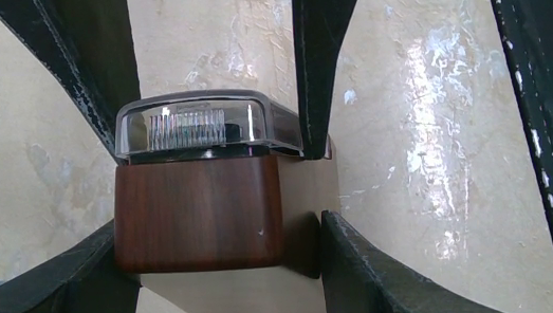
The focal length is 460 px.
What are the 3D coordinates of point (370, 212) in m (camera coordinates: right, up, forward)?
(0.060, -0.035, 0.294)

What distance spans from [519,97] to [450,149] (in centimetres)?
5.8

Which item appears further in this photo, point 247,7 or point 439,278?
point 247,7

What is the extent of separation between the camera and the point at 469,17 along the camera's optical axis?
319mm

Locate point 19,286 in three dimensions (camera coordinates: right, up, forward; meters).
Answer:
(-0.049, -0.025, 0.085)

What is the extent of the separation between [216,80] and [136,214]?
228 mm

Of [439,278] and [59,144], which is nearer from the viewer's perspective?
[439,278]

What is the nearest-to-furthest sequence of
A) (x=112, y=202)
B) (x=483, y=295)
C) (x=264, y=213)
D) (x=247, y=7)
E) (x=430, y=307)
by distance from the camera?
(x=430, y=307) < (x=264, y=213) < (x=483, y=295) < (x=112, y=202) < (x=247, y=7)

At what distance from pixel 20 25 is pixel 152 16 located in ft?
0.824

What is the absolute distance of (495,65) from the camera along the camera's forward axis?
1.019 ft

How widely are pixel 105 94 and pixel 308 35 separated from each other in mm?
56

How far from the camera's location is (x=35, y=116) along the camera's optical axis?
32.0 cm

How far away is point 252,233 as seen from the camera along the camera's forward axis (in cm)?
9.8

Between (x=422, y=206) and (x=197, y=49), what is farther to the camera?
(x=197, y=49)

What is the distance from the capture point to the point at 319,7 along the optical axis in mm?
95

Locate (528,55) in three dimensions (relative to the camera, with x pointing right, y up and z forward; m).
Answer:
(0.167, 0.067, 0.308)

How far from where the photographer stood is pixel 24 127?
1.045 feet

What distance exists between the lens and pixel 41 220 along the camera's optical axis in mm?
303

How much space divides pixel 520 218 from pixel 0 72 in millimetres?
376

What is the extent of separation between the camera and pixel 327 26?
0.099m

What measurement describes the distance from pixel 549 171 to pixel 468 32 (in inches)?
4.17

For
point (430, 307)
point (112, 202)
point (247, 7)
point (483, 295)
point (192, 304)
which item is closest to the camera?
point (430, 307)

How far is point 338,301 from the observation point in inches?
4.48
